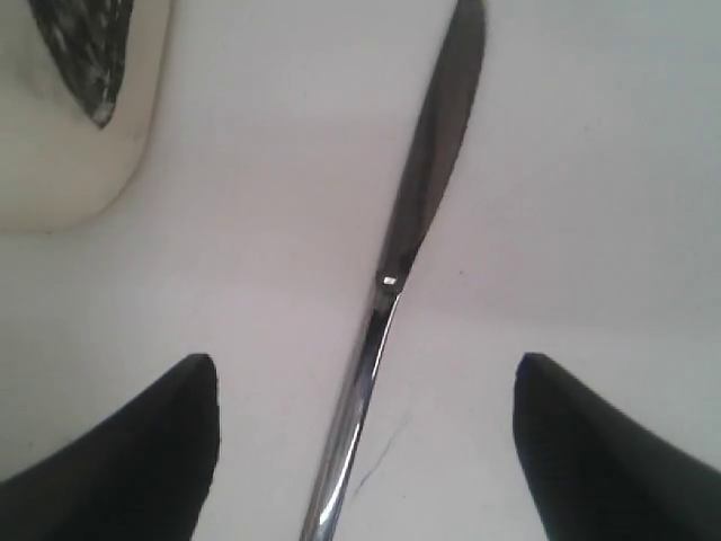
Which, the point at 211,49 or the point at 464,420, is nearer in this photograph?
the point at 464,420

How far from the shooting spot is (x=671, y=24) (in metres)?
0.181

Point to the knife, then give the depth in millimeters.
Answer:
(417, 215), 198 millimeters

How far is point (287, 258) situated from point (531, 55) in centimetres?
11.4

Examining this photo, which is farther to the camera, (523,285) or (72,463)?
(523,285)

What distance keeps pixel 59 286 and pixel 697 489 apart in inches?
9.71

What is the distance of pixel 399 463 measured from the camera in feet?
0.651

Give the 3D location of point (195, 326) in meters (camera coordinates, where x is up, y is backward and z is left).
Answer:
(-0.033, -0.226, 0.066)

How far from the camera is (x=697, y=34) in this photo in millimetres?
179

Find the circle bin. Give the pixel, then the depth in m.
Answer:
[56, 157], 0.182 m

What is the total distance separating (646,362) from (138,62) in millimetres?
205

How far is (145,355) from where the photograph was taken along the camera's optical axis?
231 mm

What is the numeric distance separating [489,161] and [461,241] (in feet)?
0.097

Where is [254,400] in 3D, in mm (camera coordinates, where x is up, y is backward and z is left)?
(-61, -218, 41)

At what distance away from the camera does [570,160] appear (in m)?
0.187

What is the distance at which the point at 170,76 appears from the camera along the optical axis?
0.238m

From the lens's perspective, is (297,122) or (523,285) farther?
(297,122)

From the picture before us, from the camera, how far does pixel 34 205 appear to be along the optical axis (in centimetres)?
19.2

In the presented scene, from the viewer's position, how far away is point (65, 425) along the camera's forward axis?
0.782 feet
